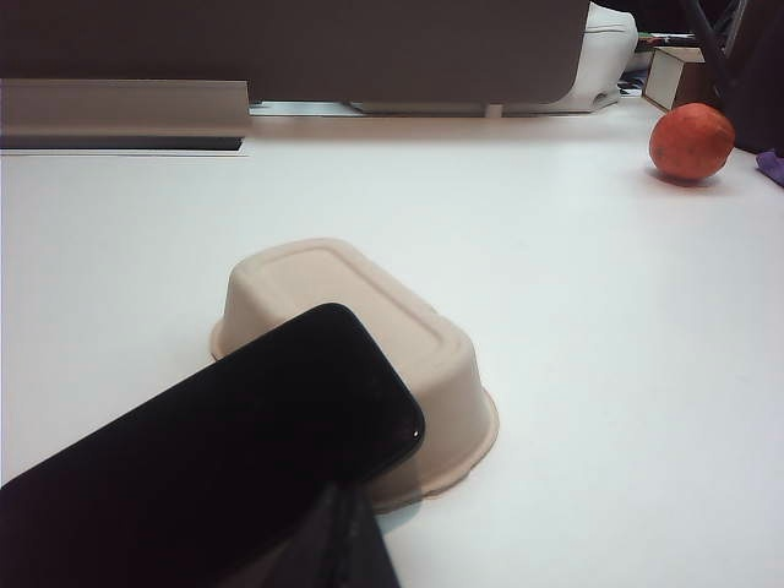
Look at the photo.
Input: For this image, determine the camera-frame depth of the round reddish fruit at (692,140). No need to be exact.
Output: Somewhere near 0.56m.
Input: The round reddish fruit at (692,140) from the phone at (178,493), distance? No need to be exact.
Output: roughly 0.57m
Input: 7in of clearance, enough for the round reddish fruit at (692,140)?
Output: Yes.
